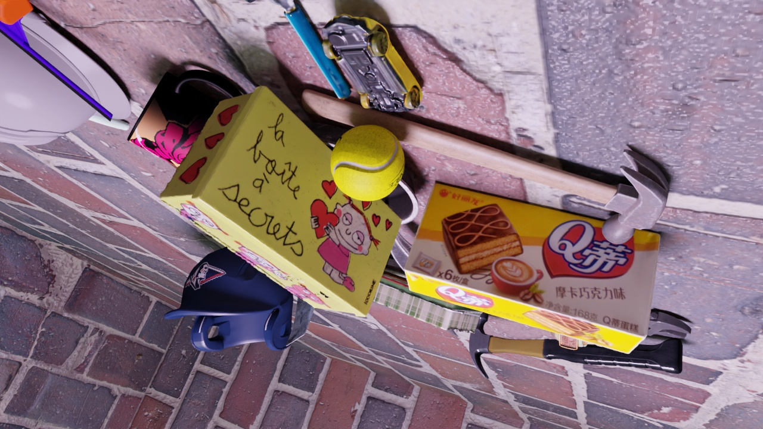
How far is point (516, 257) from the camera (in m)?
0.527
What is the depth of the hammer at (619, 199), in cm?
48.8
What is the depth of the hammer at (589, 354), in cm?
85.9
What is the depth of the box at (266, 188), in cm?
52.7
